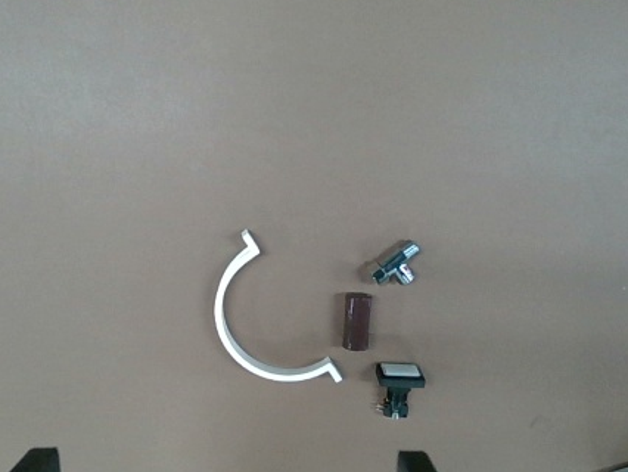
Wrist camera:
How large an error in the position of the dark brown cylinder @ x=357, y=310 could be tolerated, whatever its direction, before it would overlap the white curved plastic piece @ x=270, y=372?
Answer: 2.1 cm.
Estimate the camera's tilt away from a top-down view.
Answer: 9 degrees.
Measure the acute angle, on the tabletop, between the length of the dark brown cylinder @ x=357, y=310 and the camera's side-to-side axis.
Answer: 90 degrees.
